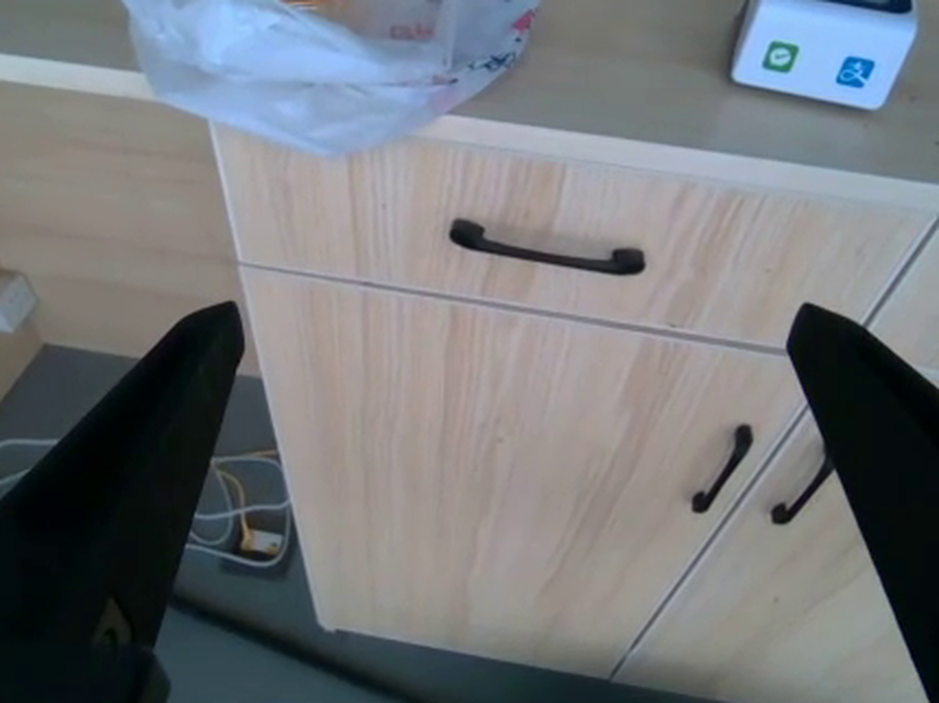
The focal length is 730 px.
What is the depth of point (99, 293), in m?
1.279
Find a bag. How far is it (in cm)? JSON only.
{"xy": [330, 81], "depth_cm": 35.7}
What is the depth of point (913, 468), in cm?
9.4
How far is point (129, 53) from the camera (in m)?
0.436
